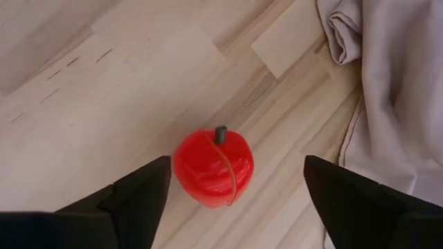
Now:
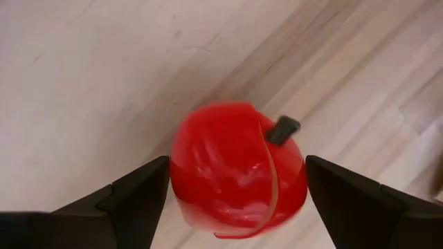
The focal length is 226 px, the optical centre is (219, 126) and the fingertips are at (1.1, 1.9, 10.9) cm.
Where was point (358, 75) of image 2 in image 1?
[275, 131]
